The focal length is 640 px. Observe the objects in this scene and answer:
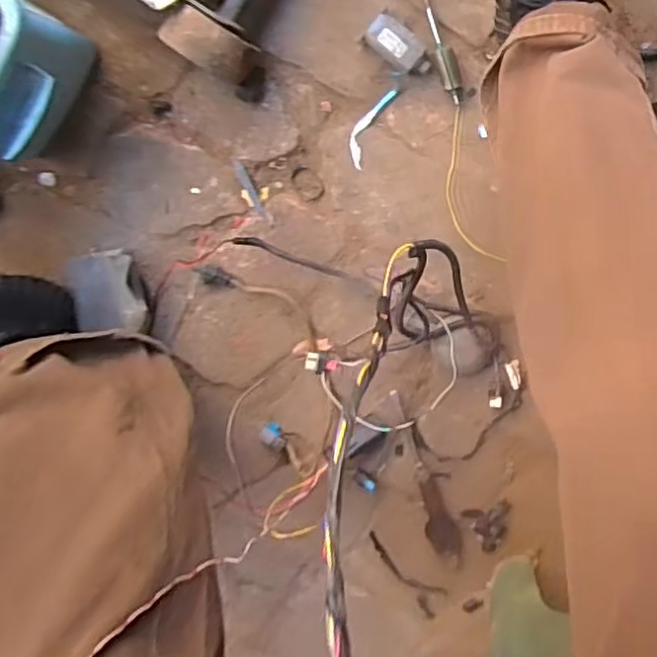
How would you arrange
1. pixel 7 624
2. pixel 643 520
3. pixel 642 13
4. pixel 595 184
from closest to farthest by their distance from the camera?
1. pixel 643 520
2. pixel 595 184
3. pixel 7 624
4. pixel 642 13

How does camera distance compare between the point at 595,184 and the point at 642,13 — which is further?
the point at 642,13

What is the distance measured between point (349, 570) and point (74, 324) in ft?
1.366

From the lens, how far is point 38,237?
0.792 m

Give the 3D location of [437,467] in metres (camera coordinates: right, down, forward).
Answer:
(0.129, 0.150, 0.765)

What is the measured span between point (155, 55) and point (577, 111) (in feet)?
1.593

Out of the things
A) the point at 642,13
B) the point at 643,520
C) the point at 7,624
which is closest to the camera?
the point at 643,520

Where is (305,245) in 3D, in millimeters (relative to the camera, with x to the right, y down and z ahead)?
(-21, -97, 731)

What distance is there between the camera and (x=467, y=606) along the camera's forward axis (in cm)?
80.2

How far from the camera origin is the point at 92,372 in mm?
676

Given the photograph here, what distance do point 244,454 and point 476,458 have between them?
256 millimetres

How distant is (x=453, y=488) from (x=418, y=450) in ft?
0.197

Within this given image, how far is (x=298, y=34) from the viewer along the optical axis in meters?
0.662

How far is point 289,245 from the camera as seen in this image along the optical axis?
734 mm

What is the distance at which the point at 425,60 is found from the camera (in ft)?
2.051

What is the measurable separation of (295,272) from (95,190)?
239mm

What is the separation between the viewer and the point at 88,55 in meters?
0.699

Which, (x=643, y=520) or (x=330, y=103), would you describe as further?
(x=330, y=103)

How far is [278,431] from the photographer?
0.782 meters

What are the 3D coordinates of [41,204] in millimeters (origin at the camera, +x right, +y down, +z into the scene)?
(-309, -148, 779)

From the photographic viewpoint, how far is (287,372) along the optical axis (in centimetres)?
77.9

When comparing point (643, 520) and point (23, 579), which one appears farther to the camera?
point (23, 579)

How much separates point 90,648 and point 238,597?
365mm
